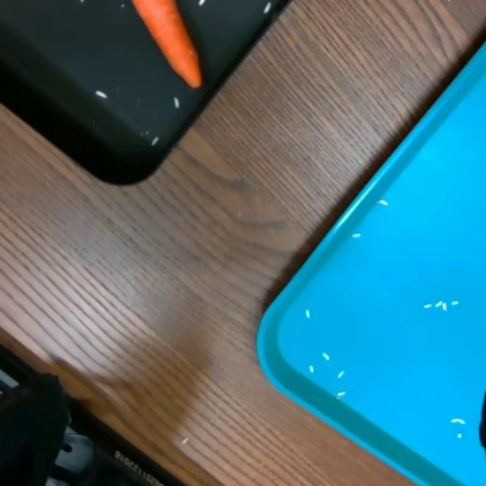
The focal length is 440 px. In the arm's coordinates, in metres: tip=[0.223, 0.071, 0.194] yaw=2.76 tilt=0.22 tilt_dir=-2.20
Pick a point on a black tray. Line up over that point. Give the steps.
Black tray: pixel (47, 51)
Going straight down, the gripper lands at: (257, 221)
Error right in the image: about -0.125 m
Error up in the image: about 0.104 m
Image right, in the arm's axes = (cos(yaw), sin(yaw)) = (cos(2.76), sin(2.76)) = (-0.928, 0.372)
Image up, in the arm's axes = (-sin(yaw), cos(yaw)) = (-0.372, -0.928)
Move = error right * image right + error up * image up = -0.125 * (-0.928, 0.372) + 0.104 * (-0.372, -0.928) = (0.077, -0.143) m
Goal = tip + move = (0.223, 0.071) + (0.077, -0.143) = (0.300, -0.072) m
Length of the move = sqrt(0.077^2 + (-0.143)^2) = 0.162 m
Lined up before moving (within 0.02 m)? 0.162 >= 0.02, so no
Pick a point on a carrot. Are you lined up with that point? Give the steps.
Carrot: pixel (185, 65)
Going straight down, the gripper lands at: (257, 221)
Error right in the image: about -0.041 m
Error up in the image: about 0.094 m
Image right, in the arm's axes = (cos(yaw), sin(yaw)) = (cos(2.76), sin(2.76)) = (-0.928, 0.372)
Image up, in the arm's axes = (-sin(yaw), cos(yaw)) = (-0.372, -0.928)
Move = error right * image right + error up * image up = -0.041 * (-0.928, 0.372) + 0.094 * (-0.372, -0.928) = (0.003, -0.102) m
Goal = tip + move = (0.223, 0.071) + (0.003, -0.102) = (0.226, -0.031) m
Length of the move = sqrt(0.003^2 + (-0.102)^2) = 0.102 m
Lined up (within 0.02 m)? 0.102 >= 0.02, so no
